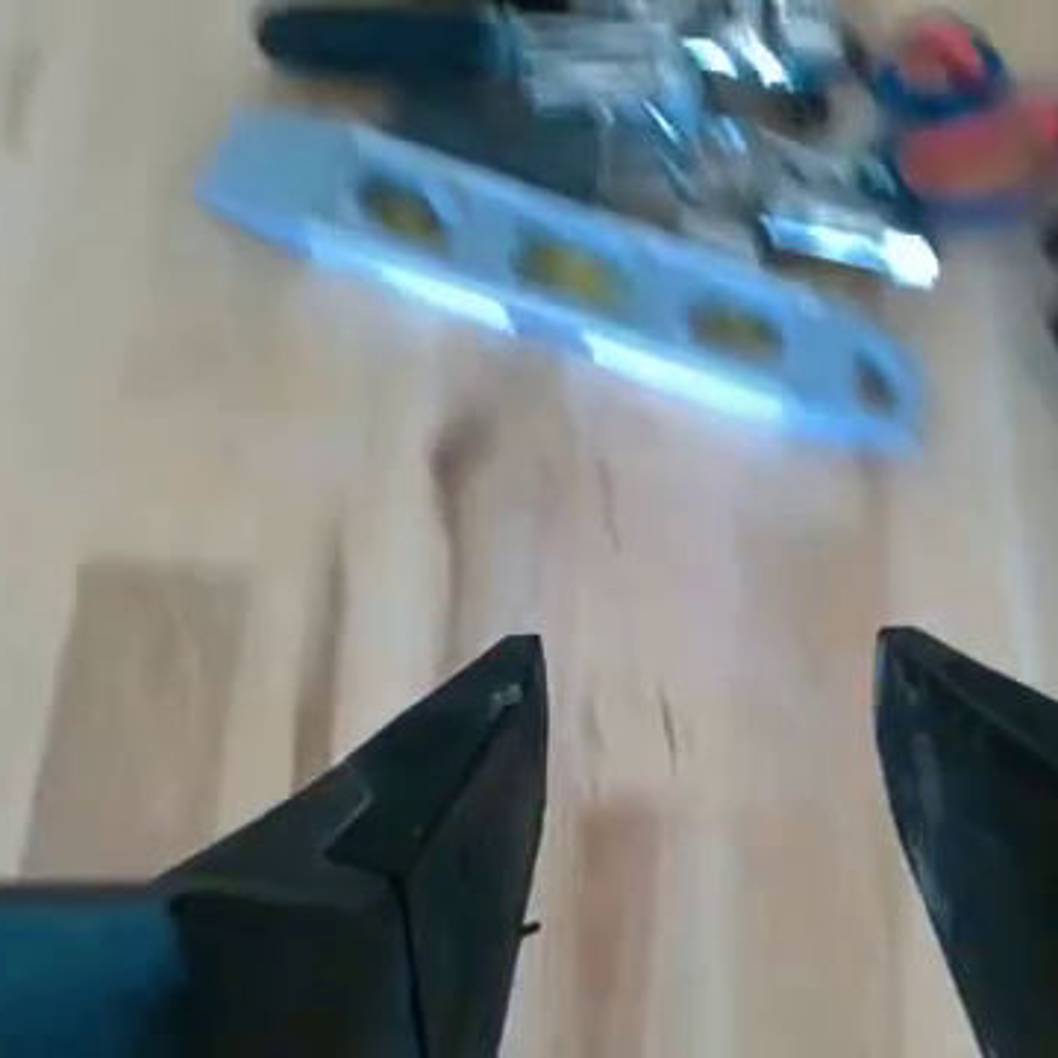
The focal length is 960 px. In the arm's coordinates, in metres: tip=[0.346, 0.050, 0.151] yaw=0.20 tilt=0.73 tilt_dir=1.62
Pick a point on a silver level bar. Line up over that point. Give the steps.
Silver level bar: at (556, 280)
Going straight down, the gripper lands at: (575, 794)
Error right in the picture ≈ -0.010 m
Error up in the picture ≈ 0.148 m
Picture right, in the arm's axes = (cos(yaw), sin(yaw)) = (cos(0.20), sin(0.20)) = (0.980, 0.199)
Picture up, in the arm's axes = (-sin(yaw), cos(yaw)) = (-0.199, 0.980)
Move = error right · picture right + error up · picture up = -0.010 · (0.980, 0.199) + 0.148 · (-0.199, 0.980) = (-0.039, 0.143) m
Goal = tip + move = (0.346, 0.050) + (-0.039, 0.143) = (0.307, 0.193) m
Distance to move = √((-0.039)² + 0.143²) = 0.148 m
Lined up to begin with (within 0.02 m)? 0.148 ≥ 0.02, so no
